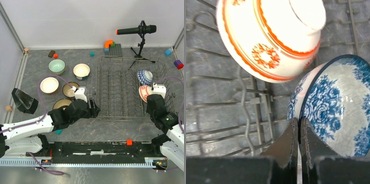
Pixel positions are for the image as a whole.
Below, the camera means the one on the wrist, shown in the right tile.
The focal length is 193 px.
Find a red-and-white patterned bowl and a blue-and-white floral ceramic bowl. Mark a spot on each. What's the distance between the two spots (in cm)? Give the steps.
Red-and-white patterned bowl: at (266, 37), depth ~ 16.1 cm
Blue-and-white floral ceramic bowl: at (341, 104), depth ~ 19.8 cm
Gap across the image ~ 9.1 cm
Depth gap = 19.8 - 16.1 = 3.7 cm
Distance = sqrt(gap across the image**2 + depth gap**2) = sqrt(9.1**2 + 3.7**2) = 9.8 cm
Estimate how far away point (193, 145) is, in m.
0.23
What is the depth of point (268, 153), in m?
0.08
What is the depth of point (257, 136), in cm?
23.8
